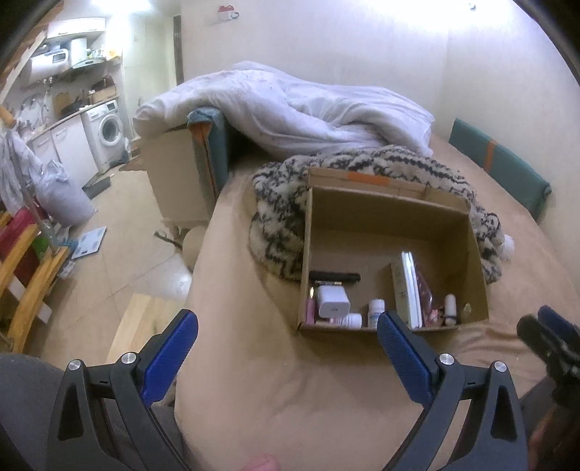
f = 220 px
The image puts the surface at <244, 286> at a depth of 36 cm.
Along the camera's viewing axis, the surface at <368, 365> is 26 cm out.
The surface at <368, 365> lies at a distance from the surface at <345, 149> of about 57 cm.
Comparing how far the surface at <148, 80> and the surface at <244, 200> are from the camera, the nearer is the surface at <244, 200>.
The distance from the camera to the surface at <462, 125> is 104 cm.
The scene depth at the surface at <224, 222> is 48 cm.
